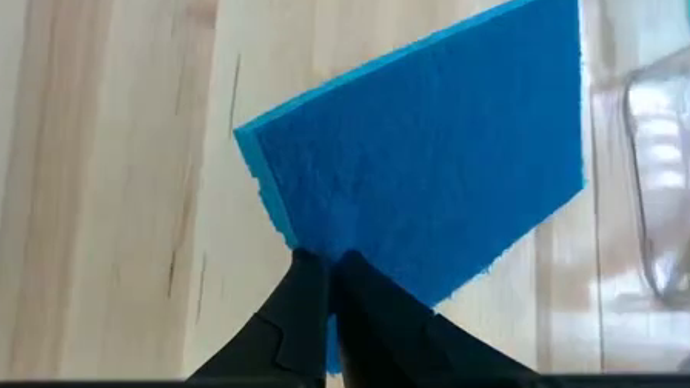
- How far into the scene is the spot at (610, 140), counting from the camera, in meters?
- 0.312 m
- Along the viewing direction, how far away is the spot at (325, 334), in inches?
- 2.8 in
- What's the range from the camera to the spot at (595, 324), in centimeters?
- 28.6 cm
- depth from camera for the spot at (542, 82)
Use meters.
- 0.144 m
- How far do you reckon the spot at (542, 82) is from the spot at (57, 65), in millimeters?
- 172 mm
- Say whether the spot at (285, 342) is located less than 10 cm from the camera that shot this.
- yes
